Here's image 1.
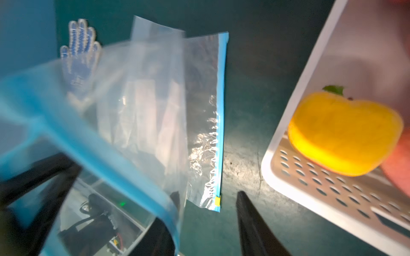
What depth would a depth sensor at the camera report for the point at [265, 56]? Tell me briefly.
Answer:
18.5 centimeters.
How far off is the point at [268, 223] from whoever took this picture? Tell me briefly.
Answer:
About 21.3 centimeters from the camera.
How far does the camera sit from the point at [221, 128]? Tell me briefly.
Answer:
It's roughly 22.4 centimeters from the lens.
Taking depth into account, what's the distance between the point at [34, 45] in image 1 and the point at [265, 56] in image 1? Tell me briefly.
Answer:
The distance is about 59.7 centimeters.
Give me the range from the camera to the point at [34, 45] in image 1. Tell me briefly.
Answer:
About 39.4 centimeters.
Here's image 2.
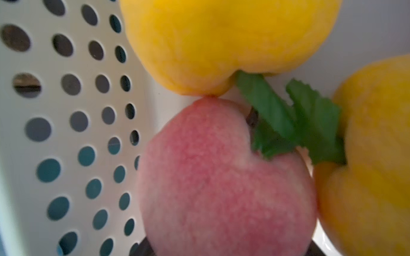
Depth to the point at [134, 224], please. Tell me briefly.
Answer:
The depth is 12.1 centimeters.
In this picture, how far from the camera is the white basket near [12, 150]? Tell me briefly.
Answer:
Its depth is about 7.3 centimeters.
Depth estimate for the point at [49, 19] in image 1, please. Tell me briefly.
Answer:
Estimated at 39.0 centimeters.
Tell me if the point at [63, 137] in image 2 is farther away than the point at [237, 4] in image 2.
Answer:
Yes
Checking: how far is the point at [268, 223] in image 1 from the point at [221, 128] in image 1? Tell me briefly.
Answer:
About 15.0 centimeters, straight-line.
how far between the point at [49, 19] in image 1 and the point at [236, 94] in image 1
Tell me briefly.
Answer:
Straight line: 55.0 centimeters.
